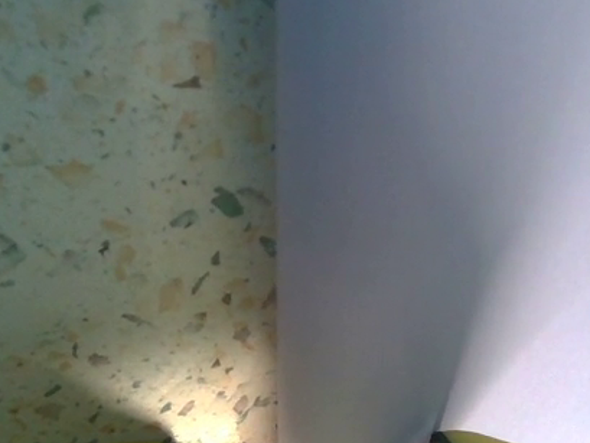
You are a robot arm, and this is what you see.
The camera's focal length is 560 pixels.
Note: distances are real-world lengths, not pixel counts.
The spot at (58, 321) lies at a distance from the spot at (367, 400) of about 5 centimetres.
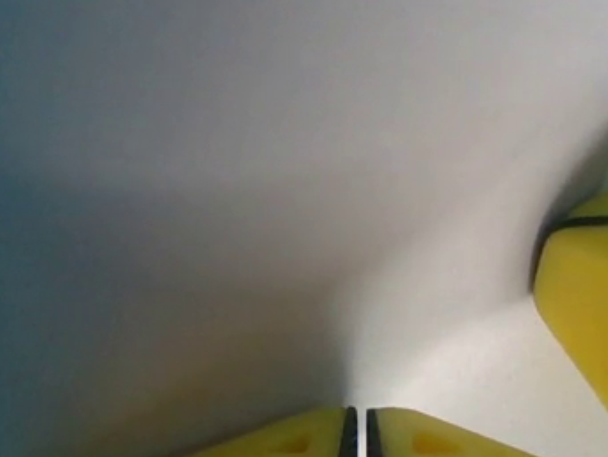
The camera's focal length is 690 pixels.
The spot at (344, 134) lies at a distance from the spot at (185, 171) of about 2 centimetres.
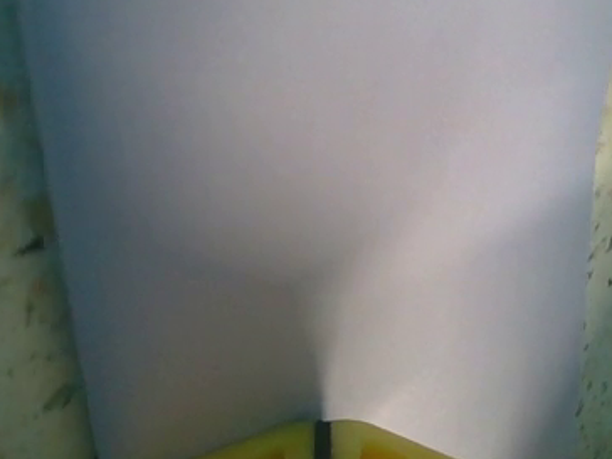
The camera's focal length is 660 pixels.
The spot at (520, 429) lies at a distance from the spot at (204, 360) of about 8 centimetres.
